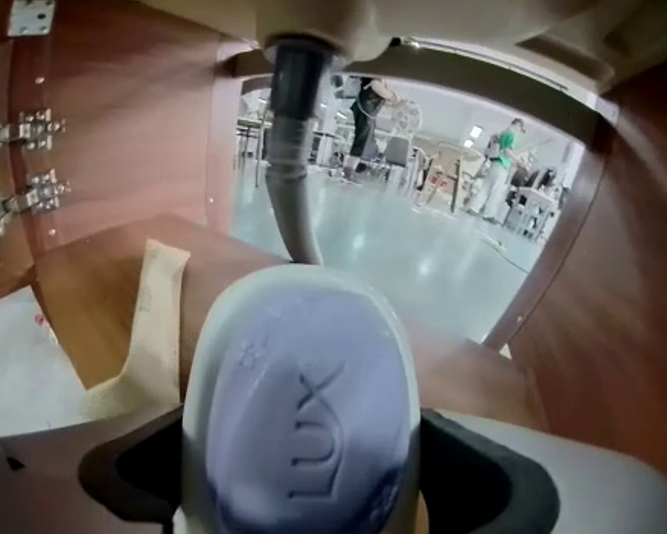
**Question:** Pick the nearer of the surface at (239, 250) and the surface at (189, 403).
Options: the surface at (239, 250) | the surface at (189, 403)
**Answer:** the surface at (189, 403)

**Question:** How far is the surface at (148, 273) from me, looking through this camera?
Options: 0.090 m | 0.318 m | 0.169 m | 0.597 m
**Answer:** 0.169 m

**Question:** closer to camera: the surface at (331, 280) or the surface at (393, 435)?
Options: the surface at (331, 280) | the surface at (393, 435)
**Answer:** the surface at (393, 435)

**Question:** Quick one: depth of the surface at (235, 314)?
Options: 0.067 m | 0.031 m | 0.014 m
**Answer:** 0.067 m

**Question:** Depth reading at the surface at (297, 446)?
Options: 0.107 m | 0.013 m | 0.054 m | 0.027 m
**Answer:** 0.054 m

